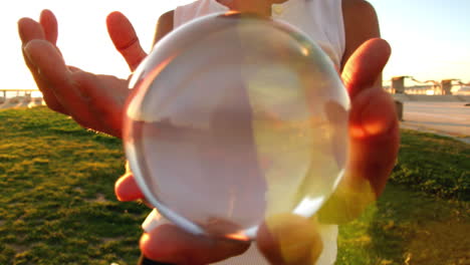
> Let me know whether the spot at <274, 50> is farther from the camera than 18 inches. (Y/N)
N
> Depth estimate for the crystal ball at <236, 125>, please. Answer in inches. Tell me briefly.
8.8 inches.
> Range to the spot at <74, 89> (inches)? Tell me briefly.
Around 11.8 inches.
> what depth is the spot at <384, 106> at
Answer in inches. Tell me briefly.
Somewhere near 9.5 inches.
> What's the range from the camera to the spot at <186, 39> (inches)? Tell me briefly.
Close to 9.3 inches.
